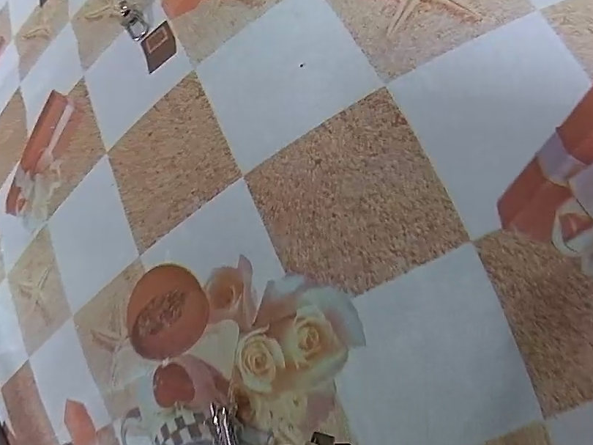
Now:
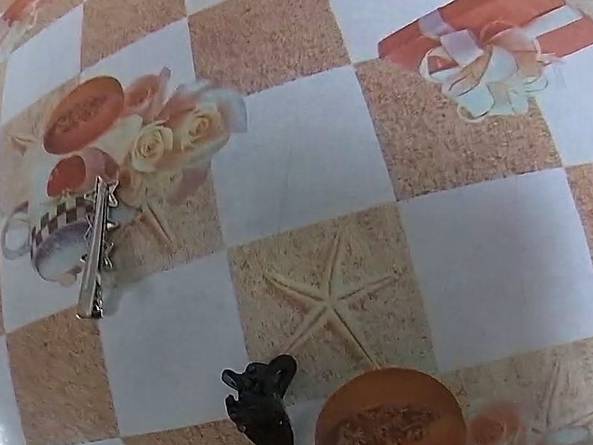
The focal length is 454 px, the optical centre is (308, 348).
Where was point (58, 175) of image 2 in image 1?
[162, 384]
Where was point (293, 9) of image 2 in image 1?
[376, 156]
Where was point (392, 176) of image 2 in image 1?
[538, 392]
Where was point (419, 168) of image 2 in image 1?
[565, 380]
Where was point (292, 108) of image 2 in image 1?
[413, 313]
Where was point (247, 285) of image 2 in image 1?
out of view
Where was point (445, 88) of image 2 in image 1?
[585, 263]
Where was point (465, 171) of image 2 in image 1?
out of view
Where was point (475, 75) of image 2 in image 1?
out of view
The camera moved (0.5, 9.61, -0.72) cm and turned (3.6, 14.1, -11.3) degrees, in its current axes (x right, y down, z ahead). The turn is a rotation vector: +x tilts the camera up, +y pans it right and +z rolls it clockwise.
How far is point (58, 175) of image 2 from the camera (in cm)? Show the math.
In image 1: (162, 384)
Lens distortion: too large to triangulate
Depth ≈ 18.8 cm
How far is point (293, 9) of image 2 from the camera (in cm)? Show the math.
In image 1: (376, 156)
Lens distortion: too large to triangulate
Depth ≈ 16.0 cm
